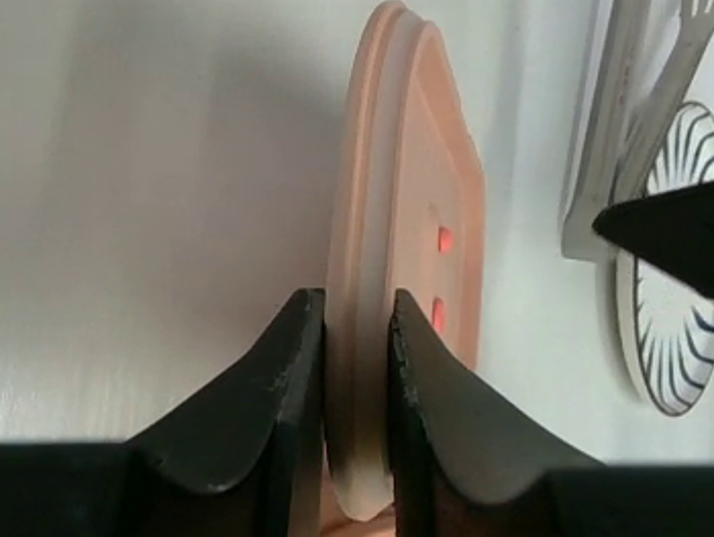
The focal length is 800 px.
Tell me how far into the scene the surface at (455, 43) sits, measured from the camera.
Roughly 0.322 meters from the viewpoint.
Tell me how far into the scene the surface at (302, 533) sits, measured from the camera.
Roughly 0.098 meters from the viewpoint.
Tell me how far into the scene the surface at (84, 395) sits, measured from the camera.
Roughly 0.205 meters from the viewpoint.
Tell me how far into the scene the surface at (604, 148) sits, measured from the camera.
Roughly 0.412 meters from the viewpoint.
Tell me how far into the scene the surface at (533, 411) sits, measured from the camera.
Roughly 0.401 meters from the viewpoint.
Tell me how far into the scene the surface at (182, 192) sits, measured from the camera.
Roughly 0.222 meters from the viewpoint.
